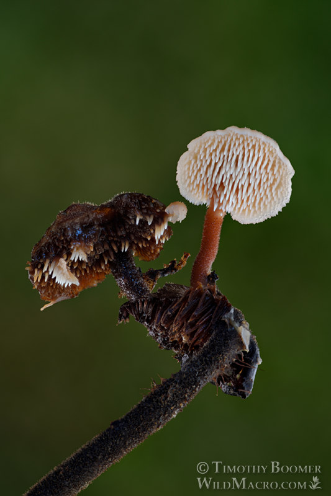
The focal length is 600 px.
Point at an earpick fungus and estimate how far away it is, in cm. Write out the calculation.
Position in the image: (99, 243)
Edge pixels: (30, 278), (182, 204)
Apparent size = √((182 - 30)² + (278 - 204)²) = 169 px
True size ≈ 1.6 cm
Depth = focal length × true size / apparent size = 600 × 1.6 / 169 = 5.7 cm
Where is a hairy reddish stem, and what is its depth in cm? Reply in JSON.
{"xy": [207, 245], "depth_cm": 5.7}
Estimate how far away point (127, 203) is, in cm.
5.4
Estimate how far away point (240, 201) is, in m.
0.055
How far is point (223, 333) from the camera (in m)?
0.052
